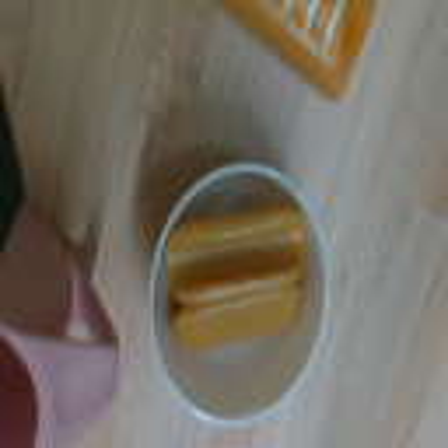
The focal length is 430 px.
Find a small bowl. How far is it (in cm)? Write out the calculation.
Location: (239, 383)
Endpoints: (152, 295), (327, 295)
Span in pixels = 327 - 152 = 175 px
Physical span ≈ 9.2 cm
Distance = focal length * physical span / span in pixels = 430 * 9.2 / 175 = 22.6 cm
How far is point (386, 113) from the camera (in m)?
0.249
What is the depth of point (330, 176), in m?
0.254
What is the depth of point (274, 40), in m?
0.217
